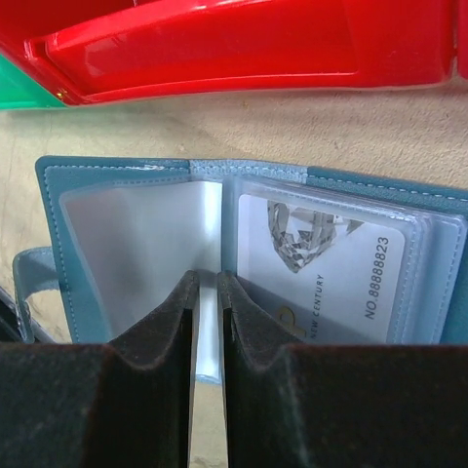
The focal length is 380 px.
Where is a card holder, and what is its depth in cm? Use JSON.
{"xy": [199, 209], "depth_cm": 14.5}
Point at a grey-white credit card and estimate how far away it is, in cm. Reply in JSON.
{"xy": [320, 265], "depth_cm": 11.5}
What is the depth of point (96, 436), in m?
0.04
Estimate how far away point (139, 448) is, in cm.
5.4
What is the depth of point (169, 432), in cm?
6.6
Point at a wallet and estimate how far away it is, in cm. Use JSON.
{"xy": [134, 223], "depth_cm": 14.7}
